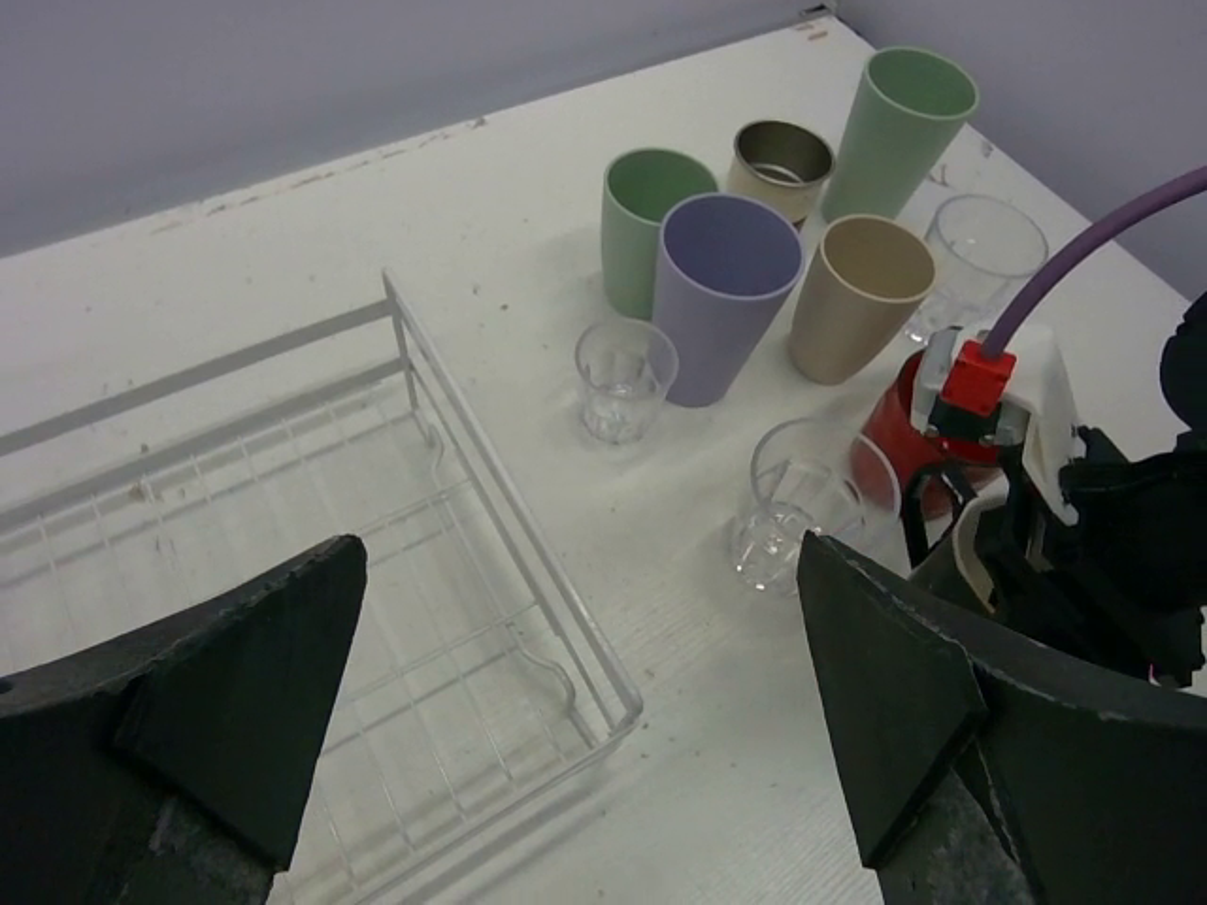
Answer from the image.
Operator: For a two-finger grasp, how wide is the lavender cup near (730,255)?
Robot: Approximately 73 mm
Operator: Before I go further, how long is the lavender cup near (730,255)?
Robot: Approximately 136 mm
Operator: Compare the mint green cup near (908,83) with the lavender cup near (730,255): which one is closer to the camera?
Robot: The lavender cup
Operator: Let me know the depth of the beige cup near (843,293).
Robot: Approximately 455 mm
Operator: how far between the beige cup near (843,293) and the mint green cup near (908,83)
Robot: Approximately 239 mm
